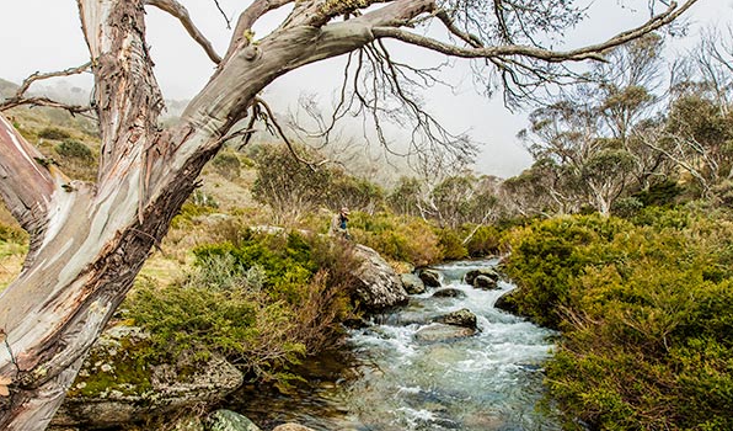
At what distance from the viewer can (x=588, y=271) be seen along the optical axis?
20.5 feet

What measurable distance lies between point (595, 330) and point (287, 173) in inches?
528

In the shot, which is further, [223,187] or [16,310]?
[223,187]

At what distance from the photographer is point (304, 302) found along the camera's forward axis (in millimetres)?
6414

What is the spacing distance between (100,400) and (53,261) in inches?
114

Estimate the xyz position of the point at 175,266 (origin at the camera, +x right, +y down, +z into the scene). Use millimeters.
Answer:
(-4695, 1275, 8996)

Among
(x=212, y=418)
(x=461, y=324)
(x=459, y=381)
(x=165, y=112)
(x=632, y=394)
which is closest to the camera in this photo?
(x=165, y=112)

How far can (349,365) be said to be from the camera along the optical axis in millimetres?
6376

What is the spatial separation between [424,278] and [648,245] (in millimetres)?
7037

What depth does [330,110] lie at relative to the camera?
13.9 feet

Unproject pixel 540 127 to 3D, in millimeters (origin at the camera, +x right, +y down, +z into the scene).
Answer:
(14299, -7131, 30945)

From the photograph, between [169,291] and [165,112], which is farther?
[169,291]

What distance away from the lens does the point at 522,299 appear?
8.97 m

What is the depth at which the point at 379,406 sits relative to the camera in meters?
5.14

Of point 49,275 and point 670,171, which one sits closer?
point 49,275

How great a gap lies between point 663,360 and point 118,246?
184 inches

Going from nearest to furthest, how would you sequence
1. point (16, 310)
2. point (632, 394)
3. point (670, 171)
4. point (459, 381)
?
point (16, 310) → point (632, 394) → point (459, 381) → point (670, 171)

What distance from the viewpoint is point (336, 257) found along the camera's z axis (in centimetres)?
842

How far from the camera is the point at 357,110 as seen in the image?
404 cm

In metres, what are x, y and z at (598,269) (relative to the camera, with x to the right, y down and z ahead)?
(4.11, 0.97, 6.54)

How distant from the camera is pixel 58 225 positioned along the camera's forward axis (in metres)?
1.59

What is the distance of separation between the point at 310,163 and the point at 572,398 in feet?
12.8

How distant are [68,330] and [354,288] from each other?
309 inches
